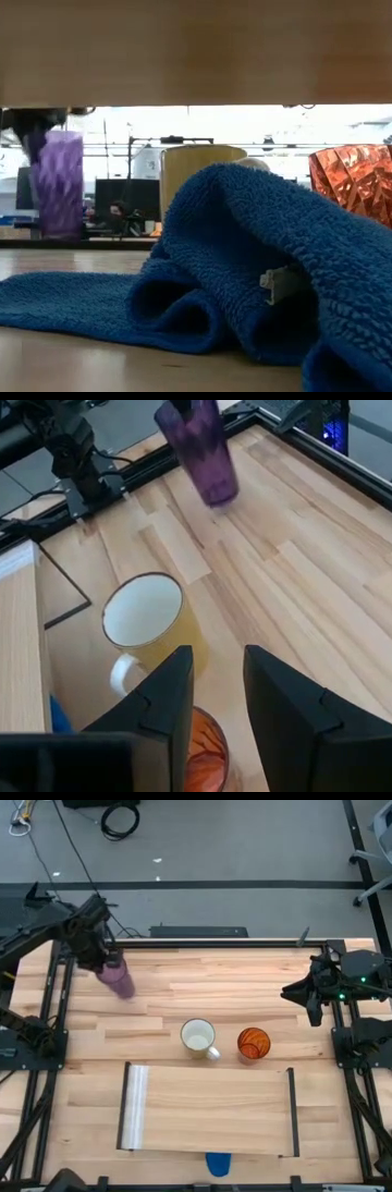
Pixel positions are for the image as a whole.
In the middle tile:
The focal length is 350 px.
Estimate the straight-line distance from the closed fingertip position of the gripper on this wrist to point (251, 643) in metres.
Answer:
0.33

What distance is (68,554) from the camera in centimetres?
67.2

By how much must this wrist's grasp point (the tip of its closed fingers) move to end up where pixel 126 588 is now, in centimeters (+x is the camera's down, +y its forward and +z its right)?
(-2.7, 28.3, -8.7)

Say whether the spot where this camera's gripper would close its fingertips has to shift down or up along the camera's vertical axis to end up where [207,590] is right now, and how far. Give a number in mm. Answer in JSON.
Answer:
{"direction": "up", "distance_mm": 28}

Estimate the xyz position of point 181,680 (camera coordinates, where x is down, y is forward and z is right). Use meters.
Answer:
(0.019, 0.079, -0.003)

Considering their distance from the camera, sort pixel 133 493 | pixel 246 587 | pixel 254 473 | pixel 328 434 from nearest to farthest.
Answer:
pixel 246 587 → pixel 254 473 → pixel 133 493 → pixel 328 434

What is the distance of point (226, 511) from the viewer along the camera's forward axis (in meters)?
0.60

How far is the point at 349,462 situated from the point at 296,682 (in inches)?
22.77

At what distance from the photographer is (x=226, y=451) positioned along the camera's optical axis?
0.53 meters

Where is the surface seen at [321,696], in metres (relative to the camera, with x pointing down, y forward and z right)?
(0.021, 0.072, 0.026)

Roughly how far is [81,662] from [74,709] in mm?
69

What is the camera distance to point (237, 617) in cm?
46.5

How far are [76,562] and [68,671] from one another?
230 mm

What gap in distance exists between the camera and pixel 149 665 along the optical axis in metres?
0.36

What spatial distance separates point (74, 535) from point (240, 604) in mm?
403

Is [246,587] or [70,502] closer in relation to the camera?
[246,587]

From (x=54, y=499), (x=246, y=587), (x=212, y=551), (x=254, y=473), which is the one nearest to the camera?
(x=246, y=587)

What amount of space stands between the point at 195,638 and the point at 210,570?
17.0 cm

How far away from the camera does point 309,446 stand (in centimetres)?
62.3

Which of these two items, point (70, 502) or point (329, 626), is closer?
point (329, 626)

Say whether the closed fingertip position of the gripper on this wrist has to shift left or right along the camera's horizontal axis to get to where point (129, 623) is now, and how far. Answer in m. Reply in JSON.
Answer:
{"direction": "left", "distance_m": 0.079}

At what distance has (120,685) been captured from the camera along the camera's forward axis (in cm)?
34.1

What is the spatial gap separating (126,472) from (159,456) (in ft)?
0.27

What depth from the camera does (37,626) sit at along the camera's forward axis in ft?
1.15

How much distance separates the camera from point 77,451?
630mm

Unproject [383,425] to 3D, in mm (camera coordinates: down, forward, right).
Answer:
(-976, 2018, 1076)

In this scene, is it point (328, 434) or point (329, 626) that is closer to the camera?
point (329, 626)
